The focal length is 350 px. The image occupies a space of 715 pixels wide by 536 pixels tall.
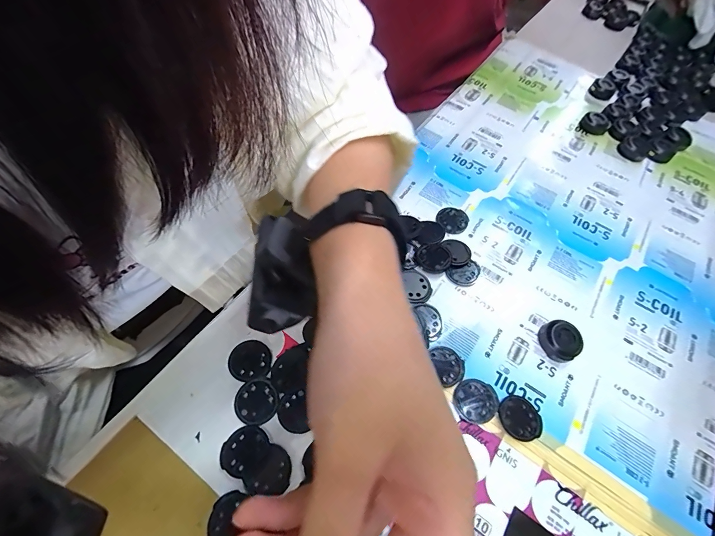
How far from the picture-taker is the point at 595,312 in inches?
11.75

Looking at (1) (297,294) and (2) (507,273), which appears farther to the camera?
(2) (507,273)

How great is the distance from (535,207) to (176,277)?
1.085 ft

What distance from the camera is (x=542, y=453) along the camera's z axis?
23.6 cm

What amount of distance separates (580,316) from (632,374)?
5.4 cm

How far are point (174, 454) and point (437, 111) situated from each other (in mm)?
429

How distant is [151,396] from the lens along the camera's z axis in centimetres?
23.4

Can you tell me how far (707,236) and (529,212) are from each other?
17.9cm

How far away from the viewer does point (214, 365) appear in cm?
25.4

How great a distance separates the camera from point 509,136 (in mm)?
410

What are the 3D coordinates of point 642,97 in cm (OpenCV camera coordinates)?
(37.2, -22.2, 45.7)

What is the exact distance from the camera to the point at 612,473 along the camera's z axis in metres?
0.233

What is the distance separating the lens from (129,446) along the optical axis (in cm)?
21.9

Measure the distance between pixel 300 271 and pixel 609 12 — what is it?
0.742m

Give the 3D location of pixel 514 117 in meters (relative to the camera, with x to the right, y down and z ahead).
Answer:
(0.192, -0.184, 0.428)

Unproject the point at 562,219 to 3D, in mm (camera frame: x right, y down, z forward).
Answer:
(205, -49, 351)

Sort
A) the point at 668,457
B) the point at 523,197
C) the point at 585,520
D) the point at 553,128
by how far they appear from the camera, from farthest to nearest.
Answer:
the point at 553,128, the point at 523,197, the point at 668,457, the point at 585,520

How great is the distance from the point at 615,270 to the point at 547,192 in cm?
10.1

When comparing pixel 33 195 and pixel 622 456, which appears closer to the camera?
pixel 33 195

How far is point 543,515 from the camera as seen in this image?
0.219 meters

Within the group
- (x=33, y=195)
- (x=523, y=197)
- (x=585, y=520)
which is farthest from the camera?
(x=523, y=197)

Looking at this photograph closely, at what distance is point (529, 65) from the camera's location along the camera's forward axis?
497mm

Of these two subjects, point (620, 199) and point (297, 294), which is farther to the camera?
point (620, 199)
